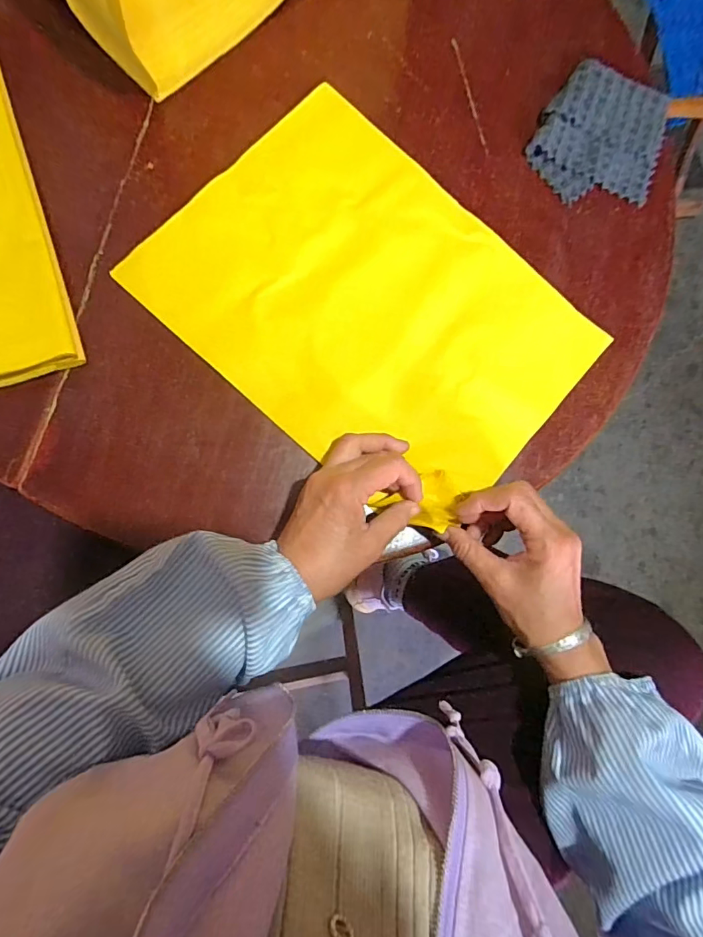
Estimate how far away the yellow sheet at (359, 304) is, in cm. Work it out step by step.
Opposite edges: (209, 181), (516, 455)
Actual size: about 35.4 cm
Apparent size = sqrt((516 - 209)^2 + (455 - 181)^2) = 411 px
Focal length: about 470 px
Distance = focal length * actual size / apparent size = 470 * 35.4 / 411 = 40.5 cm
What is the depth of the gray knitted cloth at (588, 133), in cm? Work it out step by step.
Opposite edges: (622, 73), (563, 203)
Actual size: about 13.9 cm
Apparent size = sqrt((622 - 563)^2 + (203 - 73)^2) = 143 px
Distance = focal length * actual size / apparent size = 470 * 13.9 / 143 = 45.7 cm
